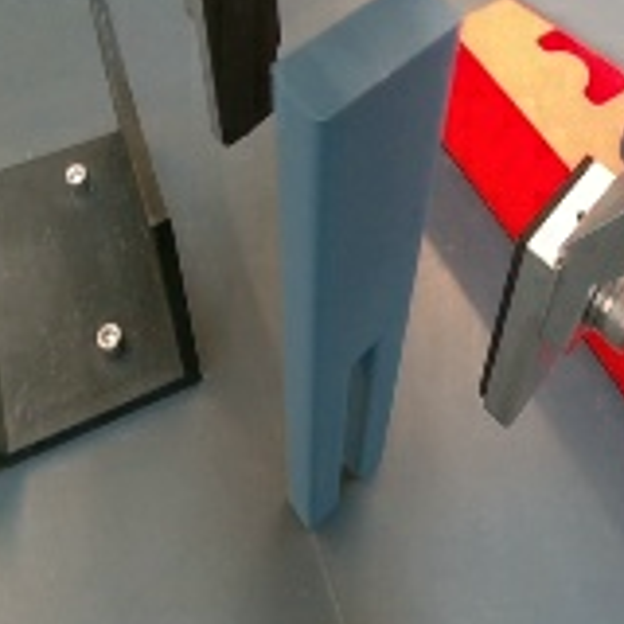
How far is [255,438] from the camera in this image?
0.816 feet

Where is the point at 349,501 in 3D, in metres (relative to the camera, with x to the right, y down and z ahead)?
(0.015, 0.056, 0.237)

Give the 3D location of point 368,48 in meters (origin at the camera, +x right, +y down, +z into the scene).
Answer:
(0.011, -0.038, 0.119)

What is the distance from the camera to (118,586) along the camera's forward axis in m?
0.222

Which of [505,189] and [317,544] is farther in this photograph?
[505,189]

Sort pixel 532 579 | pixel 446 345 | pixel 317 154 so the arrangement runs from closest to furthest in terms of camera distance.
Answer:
1. pixel 317 154
2. pixel 532 579
3. pixel 446 345

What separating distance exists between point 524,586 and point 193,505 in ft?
0.422

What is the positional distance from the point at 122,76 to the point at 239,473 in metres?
0.131

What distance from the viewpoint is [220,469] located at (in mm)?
242

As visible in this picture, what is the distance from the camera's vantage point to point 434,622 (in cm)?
21.6

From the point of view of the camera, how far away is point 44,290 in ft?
0.890

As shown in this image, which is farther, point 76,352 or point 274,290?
point 274,290

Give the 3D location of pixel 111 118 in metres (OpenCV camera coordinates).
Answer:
(-0.107, -0.077, 0.331)

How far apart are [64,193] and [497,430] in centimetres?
21.7

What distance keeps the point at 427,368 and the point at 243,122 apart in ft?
0.404

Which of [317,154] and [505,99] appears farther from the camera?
[505,99]

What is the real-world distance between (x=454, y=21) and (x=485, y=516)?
15.7 cm

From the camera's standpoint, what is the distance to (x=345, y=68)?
0.117 metres

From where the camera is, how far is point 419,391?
259 mm

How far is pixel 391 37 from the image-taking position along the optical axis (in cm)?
12.1

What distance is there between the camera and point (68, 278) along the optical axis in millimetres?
274

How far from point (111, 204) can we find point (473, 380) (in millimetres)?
179

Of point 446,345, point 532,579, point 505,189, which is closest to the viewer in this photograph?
point 532,579
